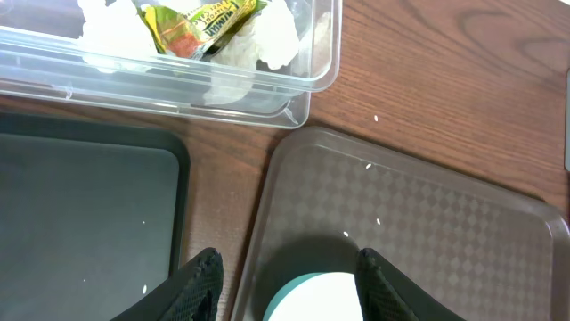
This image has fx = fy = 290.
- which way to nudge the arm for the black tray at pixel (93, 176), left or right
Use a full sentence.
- The black tray at pixel (93, 176) is positioned to the gripper's left.
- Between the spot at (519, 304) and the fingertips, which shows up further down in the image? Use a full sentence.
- The spot at (519, 304) is further down in the image.
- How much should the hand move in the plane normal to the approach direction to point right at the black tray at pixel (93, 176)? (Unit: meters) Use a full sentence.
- In gripper coordinates, pointing the fingers straight at the black tray at pixel (93, 176) calls for a shift of 0.155 meters left and 0.041 meters down.
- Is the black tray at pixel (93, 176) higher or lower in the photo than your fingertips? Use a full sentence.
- In the photo, the black tray at pixel (93, 176) appears higher than the fingertips.
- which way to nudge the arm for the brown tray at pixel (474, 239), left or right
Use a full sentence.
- The brown tray at pixel (474, 239) is positioned to the gripper's right.
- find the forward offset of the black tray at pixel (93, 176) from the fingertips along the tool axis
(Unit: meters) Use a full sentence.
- The fingertips would draw level with the black tray at pixel (93, 176) after a forward move of 0.130 meters.
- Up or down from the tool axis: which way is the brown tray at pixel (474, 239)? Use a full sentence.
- For pointing at the brown tray at pixel (474, 239), the required vertical shift in the tool frame is down.
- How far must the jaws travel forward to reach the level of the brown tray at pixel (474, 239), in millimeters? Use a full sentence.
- In the pointing direction, the distance still to close between the jaws and the brown tray at pixel (474, 239) is 192 millimeters.
